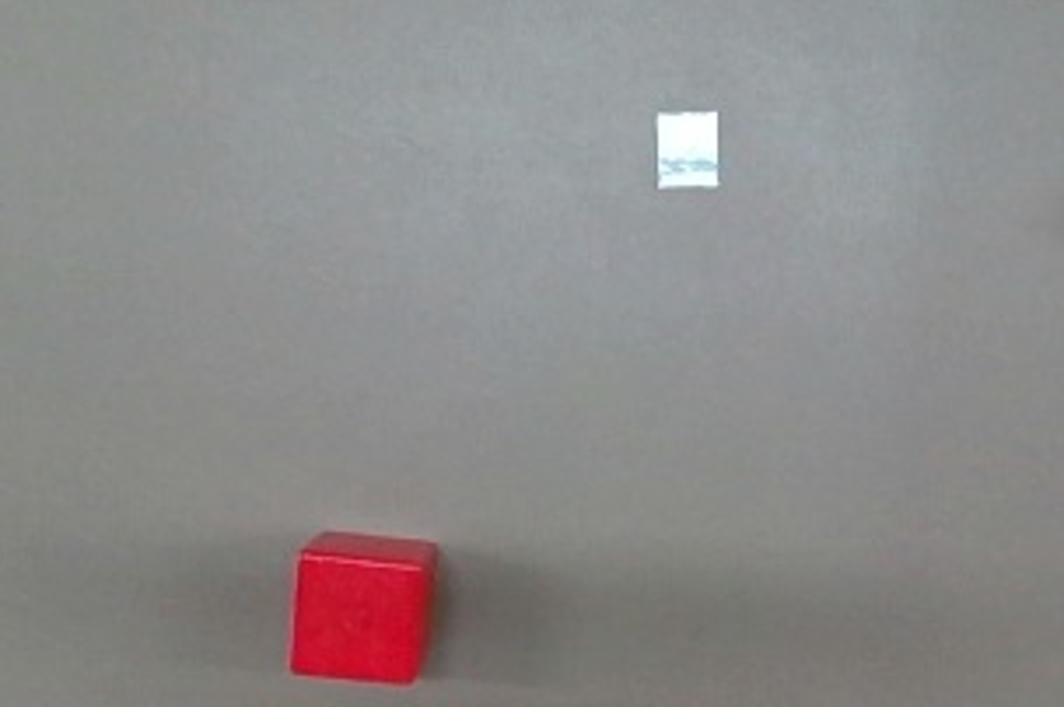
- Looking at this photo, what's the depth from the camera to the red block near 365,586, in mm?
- Depth: 524 mm.
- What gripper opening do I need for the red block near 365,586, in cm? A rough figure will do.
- That'd be about 5 cm.
